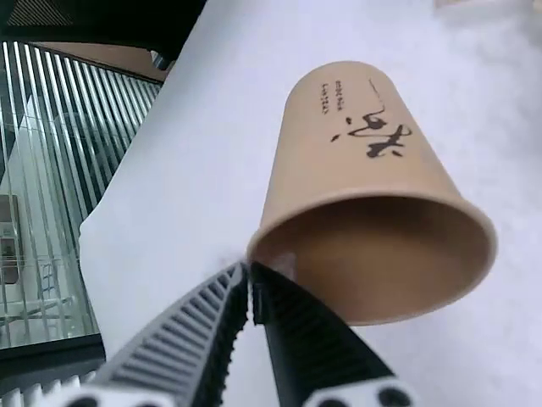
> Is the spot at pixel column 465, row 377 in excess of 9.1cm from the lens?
Yes.
